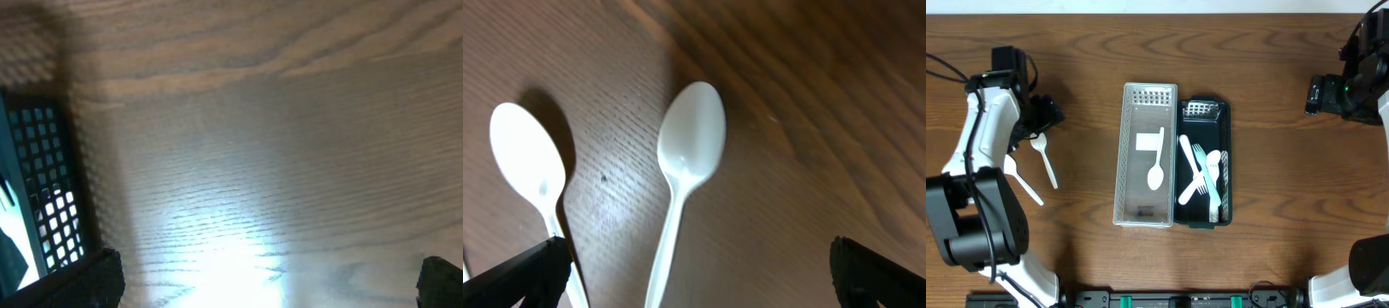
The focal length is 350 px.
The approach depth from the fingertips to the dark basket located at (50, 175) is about 0.171 m.
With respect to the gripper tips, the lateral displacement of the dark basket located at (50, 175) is 0.175 m left.
